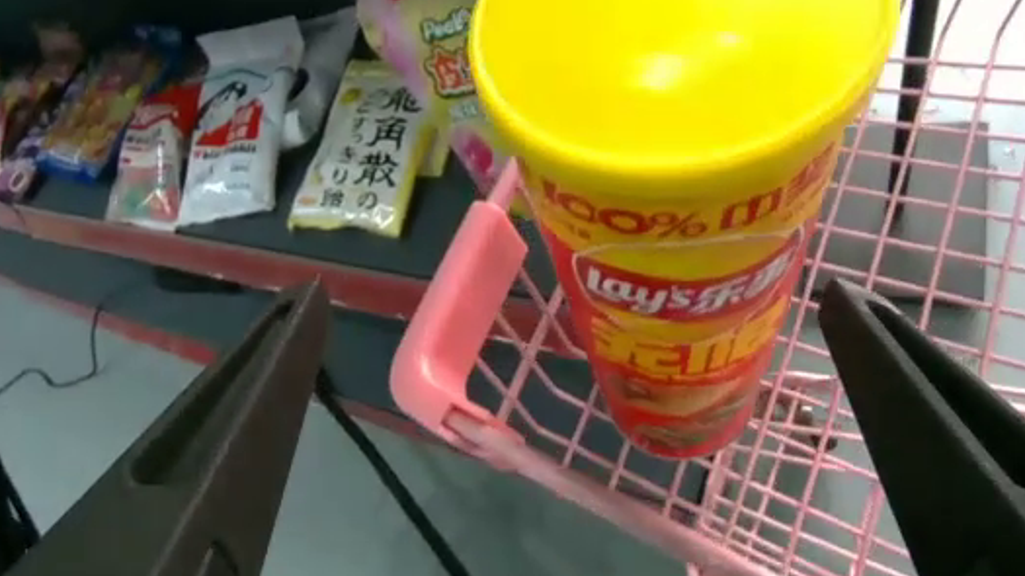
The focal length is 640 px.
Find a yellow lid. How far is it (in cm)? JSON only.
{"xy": [662, 75], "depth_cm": 9.9}
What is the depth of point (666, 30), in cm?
10.1
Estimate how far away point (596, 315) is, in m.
0.157
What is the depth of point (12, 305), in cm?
163.9
